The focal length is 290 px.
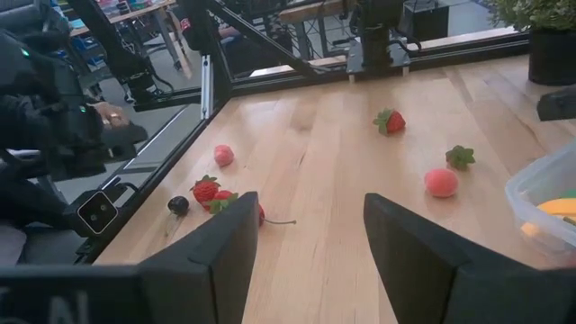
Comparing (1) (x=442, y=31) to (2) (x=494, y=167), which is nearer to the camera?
(2) (x=494, y=167)

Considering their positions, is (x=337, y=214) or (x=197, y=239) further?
(x=337, y=214)

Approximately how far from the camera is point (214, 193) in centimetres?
38.0

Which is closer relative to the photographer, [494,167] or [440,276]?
[440,276]

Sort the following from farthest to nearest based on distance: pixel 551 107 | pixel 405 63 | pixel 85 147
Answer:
pixel 405 63 → pixel 85 147 → pixel 551 107

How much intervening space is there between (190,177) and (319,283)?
0.286 metres

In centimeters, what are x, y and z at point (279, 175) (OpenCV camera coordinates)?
(-1.0, 2.0, 40.8)

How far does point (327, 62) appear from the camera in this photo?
732 millimetres

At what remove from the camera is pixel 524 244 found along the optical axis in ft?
0.795

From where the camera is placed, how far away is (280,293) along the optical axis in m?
0.258

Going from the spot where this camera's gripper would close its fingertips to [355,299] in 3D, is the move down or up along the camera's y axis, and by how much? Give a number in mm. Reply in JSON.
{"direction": "down", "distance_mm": 95}

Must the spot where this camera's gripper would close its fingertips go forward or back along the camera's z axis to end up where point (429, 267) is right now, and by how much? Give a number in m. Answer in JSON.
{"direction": "back", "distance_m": 0.042}

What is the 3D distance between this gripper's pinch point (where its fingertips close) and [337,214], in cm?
22.1

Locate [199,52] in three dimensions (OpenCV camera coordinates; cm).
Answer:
(-20.7, -26.0, 68.9)

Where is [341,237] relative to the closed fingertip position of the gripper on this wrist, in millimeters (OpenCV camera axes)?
(45, 58, 185)

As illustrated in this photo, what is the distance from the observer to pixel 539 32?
401 millimetres

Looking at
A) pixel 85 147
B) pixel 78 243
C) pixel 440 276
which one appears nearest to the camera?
pixel 440 276

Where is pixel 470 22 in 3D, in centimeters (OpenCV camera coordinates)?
(163.6, -123.7, 255.7)

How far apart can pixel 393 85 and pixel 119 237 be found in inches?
20.72

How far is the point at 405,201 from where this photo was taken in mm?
313

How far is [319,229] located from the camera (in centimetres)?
30.9

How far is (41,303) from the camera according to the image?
34mm

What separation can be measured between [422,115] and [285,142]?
21.8cm

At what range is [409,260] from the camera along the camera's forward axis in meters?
0.075

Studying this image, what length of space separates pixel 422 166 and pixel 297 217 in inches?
6.53

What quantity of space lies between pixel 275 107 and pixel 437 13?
2348mm

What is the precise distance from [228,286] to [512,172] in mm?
354
